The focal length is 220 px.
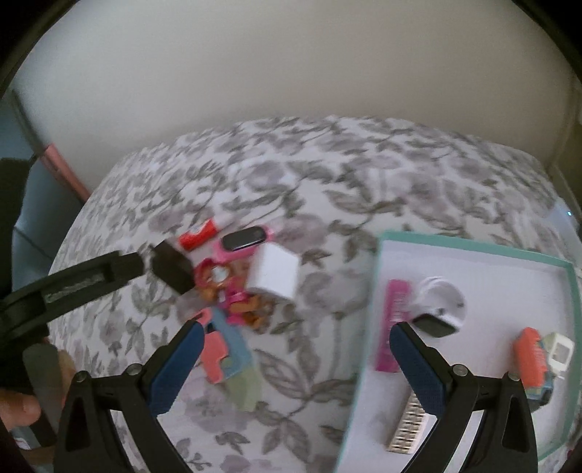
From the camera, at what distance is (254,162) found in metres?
0.330

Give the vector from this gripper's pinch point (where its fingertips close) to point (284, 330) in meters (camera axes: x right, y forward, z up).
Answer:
(-0.010, 0.068, -0.031)

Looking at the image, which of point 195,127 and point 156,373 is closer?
point 156,373

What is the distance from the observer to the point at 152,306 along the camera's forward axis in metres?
0.239

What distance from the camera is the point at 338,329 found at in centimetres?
18.9

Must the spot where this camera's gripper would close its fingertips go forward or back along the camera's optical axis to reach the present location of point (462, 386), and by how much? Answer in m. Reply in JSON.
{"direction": "back", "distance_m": 0.079}

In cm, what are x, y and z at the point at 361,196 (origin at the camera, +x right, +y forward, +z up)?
(8.0, 25.6, 7.2)

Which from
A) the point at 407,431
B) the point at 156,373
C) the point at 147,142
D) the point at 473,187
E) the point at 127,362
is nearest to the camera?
the point at 156,373

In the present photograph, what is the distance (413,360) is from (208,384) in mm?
189

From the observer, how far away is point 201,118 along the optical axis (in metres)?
0.469

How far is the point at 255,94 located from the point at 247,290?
17.39 inches

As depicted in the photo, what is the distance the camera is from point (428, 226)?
0.218m

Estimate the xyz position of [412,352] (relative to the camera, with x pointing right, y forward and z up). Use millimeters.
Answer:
(50, 79, -40)

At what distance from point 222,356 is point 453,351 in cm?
20.5

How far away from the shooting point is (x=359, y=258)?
218mm

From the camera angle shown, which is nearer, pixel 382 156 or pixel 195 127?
pixel 382 156

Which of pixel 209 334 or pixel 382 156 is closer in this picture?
pixel 209 334

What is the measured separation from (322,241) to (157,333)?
0.221 m

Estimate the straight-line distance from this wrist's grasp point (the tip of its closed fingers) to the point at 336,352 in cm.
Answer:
7.6

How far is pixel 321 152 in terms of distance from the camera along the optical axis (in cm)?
31.4

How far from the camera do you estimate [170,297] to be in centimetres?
24.0

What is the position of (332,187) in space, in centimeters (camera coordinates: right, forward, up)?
(4.7, 27.2, 8.8)

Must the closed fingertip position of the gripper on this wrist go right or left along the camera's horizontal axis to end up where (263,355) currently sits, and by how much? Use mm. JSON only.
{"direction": "left", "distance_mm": 30}

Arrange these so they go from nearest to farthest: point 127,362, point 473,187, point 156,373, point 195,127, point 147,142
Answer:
point 156,373
point 127,362
point 473,187
point 195,127
point 147,142

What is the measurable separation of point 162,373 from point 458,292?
0.698 feet

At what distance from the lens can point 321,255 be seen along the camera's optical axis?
8.96 inches

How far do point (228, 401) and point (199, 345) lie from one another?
119 millimetres
